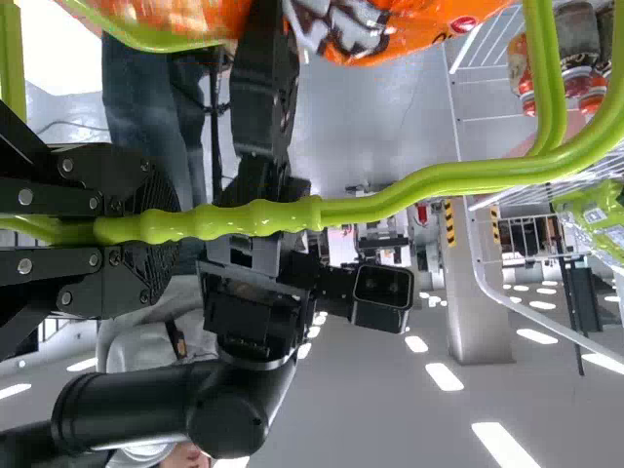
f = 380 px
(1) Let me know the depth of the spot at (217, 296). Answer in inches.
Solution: About 11.5 inches.
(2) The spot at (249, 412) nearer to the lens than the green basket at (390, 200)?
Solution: Nope.
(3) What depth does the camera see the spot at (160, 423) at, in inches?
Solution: About 12.6 inches.
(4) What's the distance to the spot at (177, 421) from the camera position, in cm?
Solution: About 32.0 centimeters.
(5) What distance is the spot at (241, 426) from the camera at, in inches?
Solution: About 11.9 inches.
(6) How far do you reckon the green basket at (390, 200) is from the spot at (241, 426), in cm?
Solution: About 23.6 centimeters.
